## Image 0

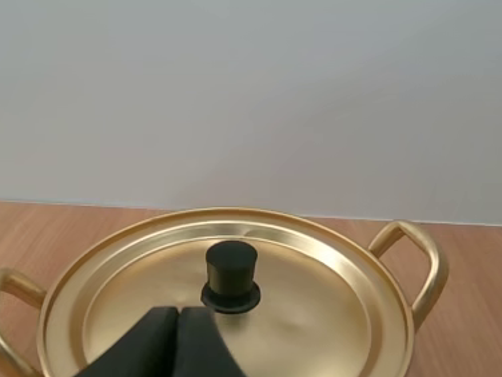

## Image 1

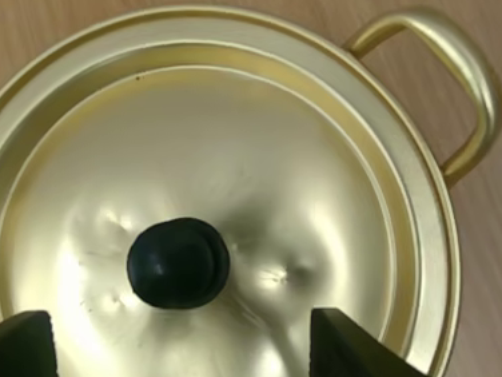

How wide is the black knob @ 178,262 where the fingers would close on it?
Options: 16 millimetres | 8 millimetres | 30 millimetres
30 millimetres

